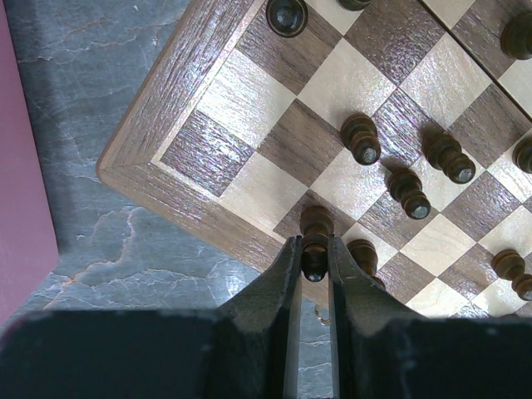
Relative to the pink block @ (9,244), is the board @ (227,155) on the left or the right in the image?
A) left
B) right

B

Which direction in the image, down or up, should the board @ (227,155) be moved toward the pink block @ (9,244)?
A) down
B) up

A

